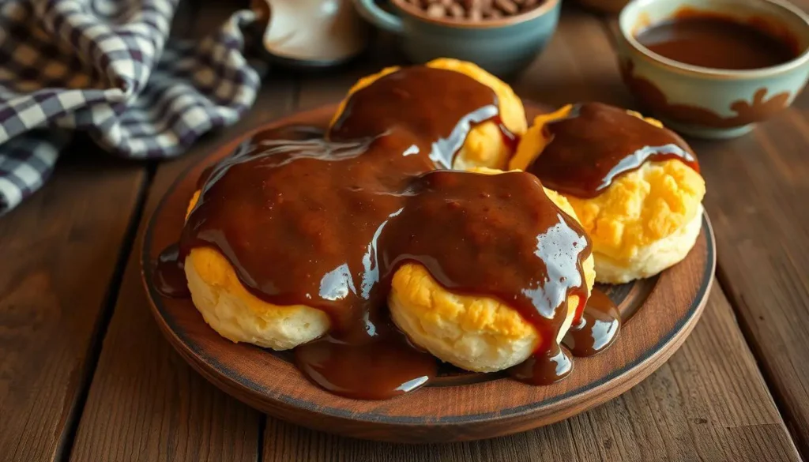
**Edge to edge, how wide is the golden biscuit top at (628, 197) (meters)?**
0.075 m

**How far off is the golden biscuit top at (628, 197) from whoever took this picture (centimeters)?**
43.6 cm

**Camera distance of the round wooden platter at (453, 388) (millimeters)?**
401 mm

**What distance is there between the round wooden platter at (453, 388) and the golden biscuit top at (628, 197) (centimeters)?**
10.8 cm

